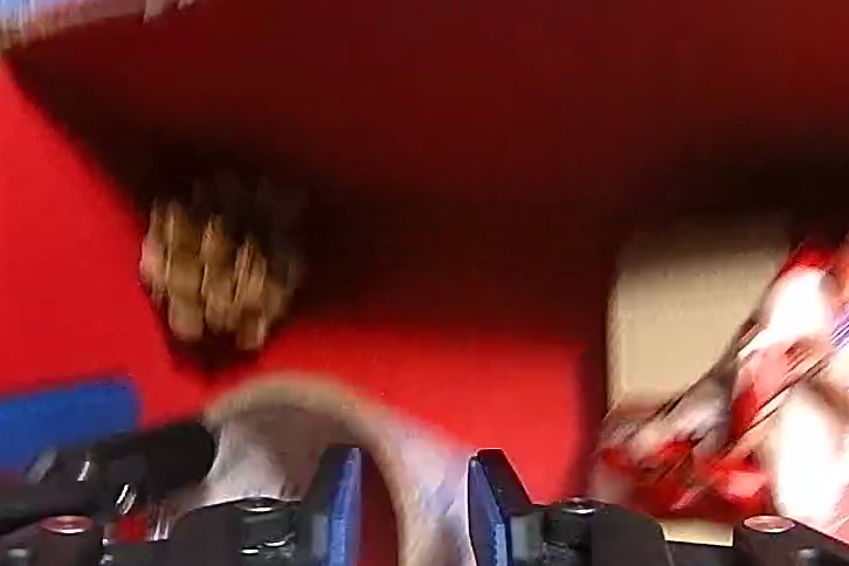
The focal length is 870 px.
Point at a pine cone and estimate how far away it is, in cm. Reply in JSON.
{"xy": [221, 261], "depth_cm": 25.9}
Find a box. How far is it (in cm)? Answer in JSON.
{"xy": [513, 71], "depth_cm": 18.6}
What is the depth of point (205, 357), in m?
0.301
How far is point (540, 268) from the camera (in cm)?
25.6
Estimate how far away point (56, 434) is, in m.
0.194
